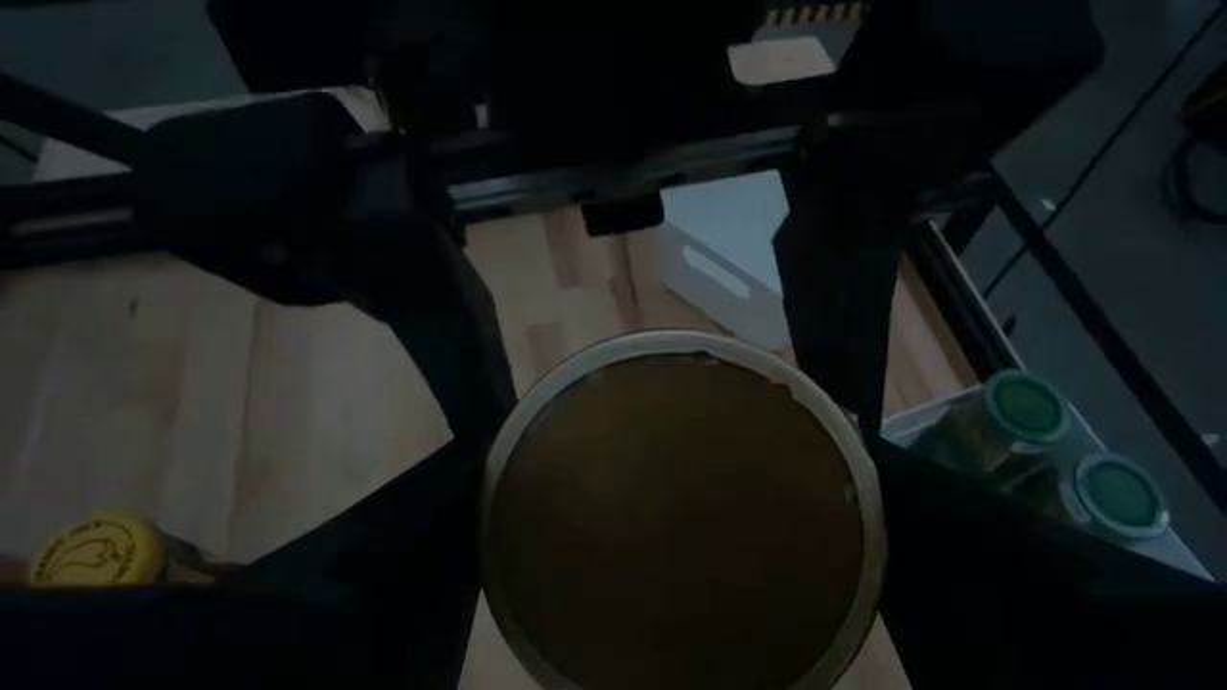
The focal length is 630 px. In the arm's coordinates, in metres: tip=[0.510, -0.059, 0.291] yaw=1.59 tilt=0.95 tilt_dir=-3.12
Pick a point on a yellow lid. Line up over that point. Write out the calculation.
Yellow lid: pixel (108, 552)
Spot straight below the gripper: (676, 452)
Error right in the picture ≈ -0.238 m
Error up in the picture ≈ 0.031 m (measured parallel to the ground, though from here the point appears below the landing spot)
Picture right, in the arm's axes = (cos(yaw), sin(yaw)) = (cos(1.59), sin(1.59)) = (-0.019, 1.000)
Picture up, in the arm's axes = (-sin(yaw), cos(yaw)) = (-1.000, -0.019)
Move = error right · picture right + error up · picture up = -0.238 · (-0.019, 1.000) + 0.031 · (-1.000, -0.019) = (-0.026, -0.239) m
Goal = tip + move = (0.510, -0.059) + (-0.026, -0.239) = (0.484, -0.298) m
Distance to move = √((-0.026)² + (-0.239)²) = 0.240 m
Already lined up (within 0.02 m)? 0.240 ≥ 0.02, so no
